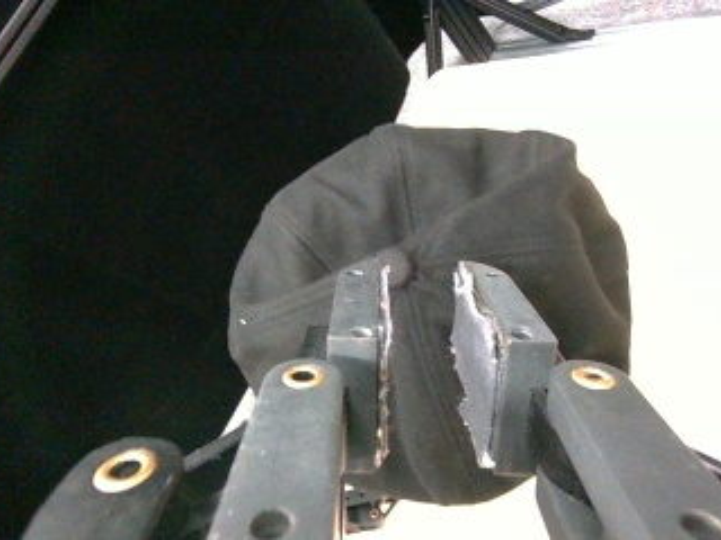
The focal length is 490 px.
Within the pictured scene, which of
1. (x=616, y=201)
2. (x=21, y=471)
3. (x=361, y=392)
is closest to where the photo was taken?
(x=361, y=392)

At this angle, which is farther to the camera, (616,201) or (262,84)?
(262,84)

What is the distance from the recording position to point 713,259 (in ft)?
1.177

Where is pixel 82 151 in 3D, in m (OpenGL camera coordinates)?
(-0.599, 0.255, -1.069)

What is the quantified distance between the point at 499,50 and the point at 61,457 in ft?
5.362

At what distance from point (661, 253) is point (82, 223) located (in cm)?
113.0

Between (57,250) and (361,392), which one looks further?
(57,250)

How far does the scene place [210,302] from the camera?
1.330 metres

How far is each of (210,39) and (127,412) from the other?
0.958m

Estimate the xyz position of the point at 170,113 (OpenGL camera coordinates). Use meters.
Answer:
(-0.441, 0.364, -1.147)

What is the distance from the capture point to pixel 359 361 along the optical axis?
0.079m

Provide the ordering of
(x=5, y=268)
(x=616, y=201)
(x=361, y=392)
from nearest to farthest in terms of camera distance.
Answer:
(x=361, y=392), (x=616, y=201), (x=5, y=268)

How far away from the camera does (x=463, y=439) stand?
0.196 meters

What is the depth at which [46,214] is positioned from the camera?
3.495 feet

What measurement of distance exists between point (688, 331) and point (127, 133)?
1.132m

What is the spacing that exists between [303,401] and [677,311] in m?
0.385

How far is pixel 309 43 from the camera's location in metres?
1.297

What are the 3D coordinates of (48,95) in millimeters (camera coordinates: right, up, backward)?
(-634, 356, -1010)

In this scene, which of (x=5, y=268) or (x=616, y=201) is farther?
(x=5, y=268)

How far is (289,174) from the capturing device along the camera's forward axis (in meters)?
1.360

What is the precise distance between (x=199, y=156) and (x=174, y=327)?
44.6cm

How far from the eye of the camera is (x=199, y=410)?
55.20 inches

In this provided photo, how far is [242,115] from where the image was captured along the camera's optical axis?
1.246 m
